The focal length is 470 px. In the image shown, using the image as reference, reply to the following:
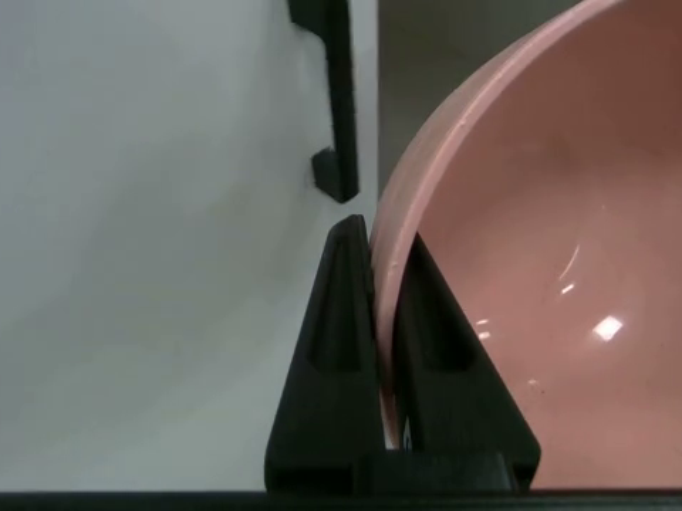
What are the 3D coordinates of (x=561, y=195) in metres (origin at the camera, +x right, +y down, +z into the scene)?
(0.079, -0.021, 0.165)

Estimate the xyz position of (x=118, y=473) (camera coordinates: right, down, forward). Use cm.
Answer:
(-12.6, 12.4, 25.8)

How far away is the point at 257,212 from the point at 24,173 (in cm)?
10.0

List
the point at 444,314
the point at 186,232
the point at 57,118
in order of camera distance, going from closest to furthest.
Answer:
the point at 444,314, the point at 57,118, the point at 186,232

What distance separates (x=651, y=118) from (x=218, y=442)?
303 mm

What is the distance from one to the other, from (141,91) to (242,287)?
117 millimetres

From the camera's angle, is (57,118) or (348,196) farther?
(348,196)

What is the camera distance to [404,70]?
0.627 m

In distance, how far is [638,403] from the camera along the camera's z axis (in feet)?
0.551

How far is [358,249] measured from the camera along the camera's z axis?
0.113 meters

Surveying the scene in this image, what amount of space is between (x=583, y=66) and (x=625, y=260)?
0.080 meters

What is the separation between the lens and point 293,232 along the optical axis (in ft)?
0.828

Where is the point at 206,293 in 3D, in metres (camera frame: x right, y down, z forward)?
(-0.067, 0.019, 0.230)

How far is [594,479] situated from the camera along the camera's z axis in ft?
0.511

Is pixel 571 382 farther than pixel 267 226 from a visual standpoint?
No

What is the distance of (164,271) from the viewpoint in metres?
0.203

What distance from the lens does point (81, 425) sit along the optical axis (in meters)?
0.218

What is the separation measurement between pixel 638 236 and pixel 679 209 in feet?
0.051

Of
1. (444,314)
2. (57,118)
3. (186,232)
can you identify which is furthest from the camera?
(186,232)

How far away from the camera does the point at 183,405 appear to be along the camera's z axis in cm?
26.5

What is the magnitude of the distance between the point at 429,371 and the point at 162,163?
0.135 meters

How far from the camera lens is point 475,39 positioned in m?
0.597
